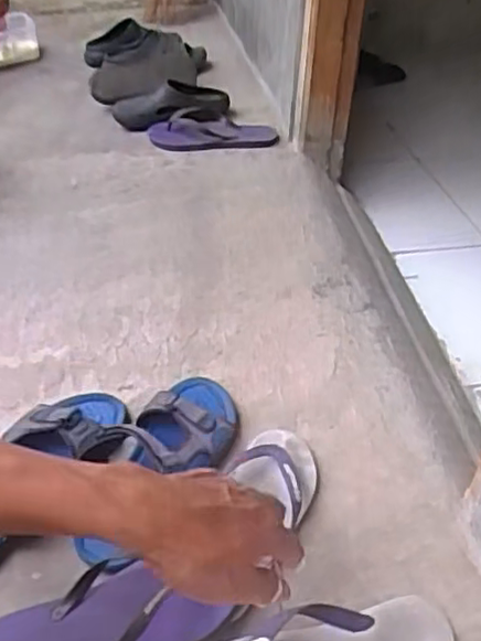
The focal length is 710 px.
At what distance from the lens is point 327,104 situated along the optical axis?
4.642 feet

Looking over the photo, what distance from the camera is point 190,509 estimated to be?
408mm

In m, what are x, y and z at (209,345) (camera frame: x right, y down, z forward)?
(-0.045, 0.037, 1.037)

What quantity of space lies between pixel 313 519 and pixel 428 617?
172 mm

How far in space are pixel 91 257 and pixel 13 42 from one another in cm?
86.8

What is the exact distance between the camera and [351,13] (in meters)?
1.22

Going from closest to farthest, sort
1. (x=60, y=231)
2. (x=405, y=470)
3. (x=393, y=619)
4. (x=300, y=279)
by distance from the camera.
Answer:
1. (x=393, y=619)
2. (x=405, y=470)
3. (x=300, y=279)
4. (x=60, y=231)

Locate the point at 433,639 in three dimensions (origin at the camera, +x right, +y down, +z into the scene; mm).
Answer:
(189, 312, 685)

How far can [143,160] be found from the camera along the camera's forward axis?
1.44m

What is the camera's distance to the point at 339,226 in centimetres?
127.9

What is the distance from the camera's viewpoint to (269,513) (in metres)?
0.46

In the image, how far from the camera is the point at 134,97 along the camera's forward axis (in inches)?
61.34

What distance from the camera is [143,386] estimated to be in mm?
980

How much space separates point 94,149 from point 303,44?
49.3cm

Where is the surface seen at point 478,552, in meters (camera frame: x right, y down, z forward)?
(0.257, 0.251, 0.753)

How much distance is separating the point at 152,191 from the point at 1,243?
0.952 feet

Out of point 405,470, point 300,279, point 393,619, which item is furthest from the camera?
point 300,279

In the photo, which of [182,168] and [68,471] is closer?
[68,471]

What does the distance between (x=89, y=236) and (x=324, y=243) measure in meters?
0.42

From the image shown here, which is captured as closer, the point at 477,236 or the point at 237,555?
the point at 237,555

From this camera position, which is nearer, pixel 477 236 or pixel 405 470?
pixel 405 470

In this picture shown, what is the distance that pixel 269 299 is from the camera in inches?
44.00

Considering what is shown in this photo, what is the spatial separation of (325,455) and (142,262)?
1.723 feet
